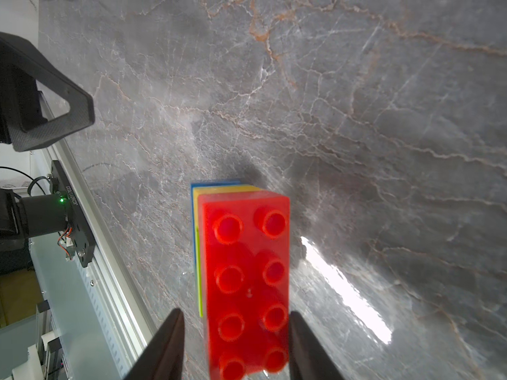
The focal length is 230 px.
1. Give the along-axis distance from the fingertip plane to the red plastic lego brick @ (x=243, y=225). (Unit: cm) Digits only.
0.7
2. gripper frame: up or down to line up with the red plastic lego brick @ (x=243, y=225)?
up
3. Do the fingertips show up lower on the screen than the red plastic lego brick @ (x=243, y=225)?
yes
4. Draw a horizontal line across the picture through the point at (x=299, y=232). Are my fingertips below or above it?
below
